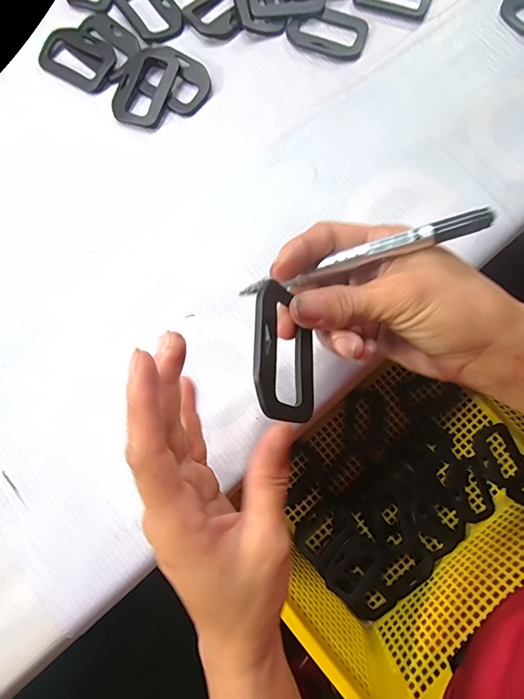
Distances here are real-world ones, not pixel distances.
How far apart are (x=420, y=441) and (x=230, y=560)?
30.7 centimetres

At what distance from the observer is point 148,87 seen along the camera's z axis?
303 mm

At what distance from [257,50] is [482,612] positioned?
1.603ft

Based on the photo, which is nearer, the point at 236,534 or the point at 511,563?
the point at 236,534

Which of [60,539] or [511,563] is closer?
[60,539]

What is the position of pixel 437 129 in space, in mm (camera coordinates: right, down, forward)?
(132, -165, 298)

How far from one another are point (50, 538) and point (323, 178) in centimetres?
30.1

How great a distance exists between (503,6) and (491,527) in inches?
17.86

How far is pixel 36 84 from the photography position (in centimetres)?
31.1

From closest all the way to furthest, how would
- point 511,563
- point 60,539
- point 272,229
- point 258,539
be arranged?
point 258,539 < point 60,539 < point 272,229 < point 511,563

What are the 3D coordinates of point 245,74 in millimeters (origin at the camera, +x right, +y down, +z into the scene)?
(-13, -214, 309)

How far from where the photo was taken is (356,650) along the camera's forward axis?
0.348 metres

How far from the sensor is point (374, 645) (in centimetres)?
36.9

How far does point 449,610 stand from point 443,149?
0.382 meters

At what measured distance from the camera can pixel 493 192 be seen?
288mm

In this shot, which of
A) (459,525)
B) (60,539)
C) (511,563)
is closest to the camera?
(60,539)

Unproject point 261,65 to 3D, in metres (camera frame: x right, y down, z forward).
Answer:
(0.000, -0.222, 0.310)

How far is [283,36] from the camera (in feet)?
1.030

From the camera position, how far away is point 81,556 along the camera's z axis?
0.798 feet

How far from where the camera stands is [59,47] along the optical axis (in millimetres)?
311

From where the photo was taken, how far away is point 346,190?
0.290m

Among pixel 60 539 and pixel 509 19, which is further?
pixel 509 19

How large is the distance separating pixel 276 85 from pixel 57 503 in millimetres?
337
